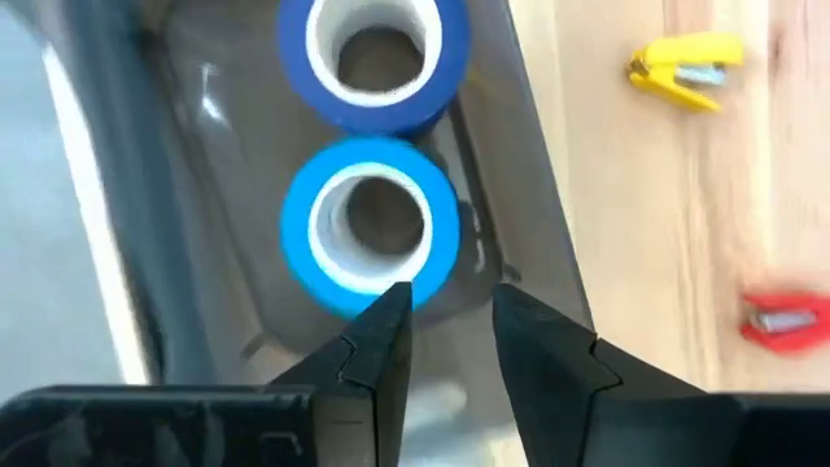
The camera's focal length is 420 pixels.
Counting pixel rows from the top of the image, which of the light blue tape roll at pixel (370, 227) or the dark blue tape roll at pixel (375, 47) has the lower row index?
the dark blue tape roll
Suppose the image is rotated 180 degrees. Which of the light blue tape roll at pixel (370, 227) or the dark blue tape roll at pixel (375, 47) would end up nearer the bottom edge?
the dark blue tape roll
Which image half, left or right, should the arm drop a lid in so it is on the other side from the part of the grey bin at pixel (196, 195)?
right
